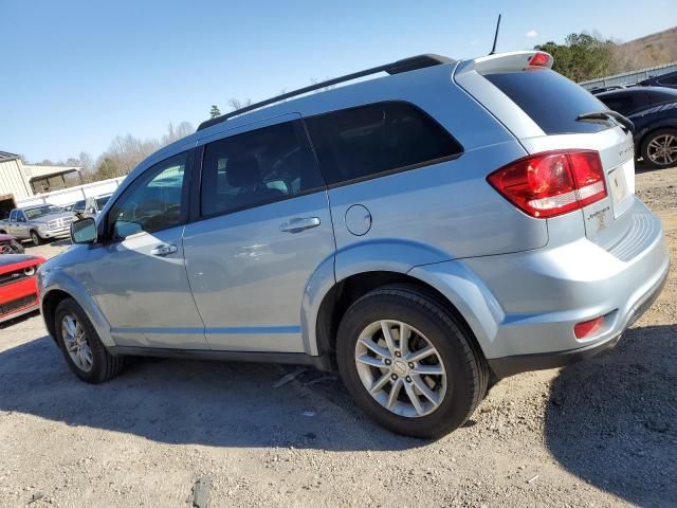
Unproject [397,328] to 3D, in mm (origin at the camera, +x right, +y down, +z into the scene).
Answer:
(314, 399, 2932)

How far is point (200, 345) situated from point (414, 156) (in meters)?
2.07

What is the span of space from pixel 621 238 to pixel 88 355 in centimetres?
426

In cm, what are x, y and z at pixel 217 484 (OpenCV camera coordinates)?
(-67, 126, 301)

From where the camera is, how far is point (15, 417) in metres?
4.45

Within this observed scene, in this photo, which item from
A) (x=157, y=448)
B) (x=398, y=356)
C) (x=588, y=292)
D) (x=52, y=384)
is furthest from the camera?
(x=52, y=384)

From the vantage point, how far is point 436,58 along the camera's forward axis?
10.2 feet

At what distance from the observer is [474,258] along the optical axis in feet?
8.51

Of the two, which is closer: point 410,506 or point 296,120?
point 410,506

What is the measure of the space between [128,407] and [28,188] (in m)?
53.9

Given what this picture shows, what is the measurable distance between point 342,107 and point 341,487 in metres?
2.03

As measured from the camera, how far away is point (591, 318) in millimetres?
2479

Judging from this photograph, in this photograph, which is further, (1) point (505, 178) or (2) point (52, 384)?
(2) point (52, 384)

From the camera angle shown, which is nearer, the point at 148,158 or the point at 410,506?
the point at 410,506

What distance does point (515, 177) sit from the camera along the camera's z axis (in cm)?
248

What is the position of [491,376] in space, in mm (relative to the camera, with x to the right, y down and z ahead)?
(895, 715, 3207)

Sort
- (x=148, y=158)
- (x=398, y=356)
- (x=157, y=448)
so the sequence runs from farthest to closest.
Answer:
1. (x=148, y=158)
2. (x=157, y=448)
3. (x=398, y=356)

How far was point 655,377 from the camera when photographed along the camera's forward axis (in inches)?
125

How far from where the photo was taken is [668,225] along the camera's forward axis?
6.04m

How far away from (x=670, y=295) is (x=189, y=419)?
372cm

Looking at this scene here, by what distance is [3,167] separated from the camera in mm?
47969

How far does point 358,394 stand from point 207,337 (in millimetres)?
1188

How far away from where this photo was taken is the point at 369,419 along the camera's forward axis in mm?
3357
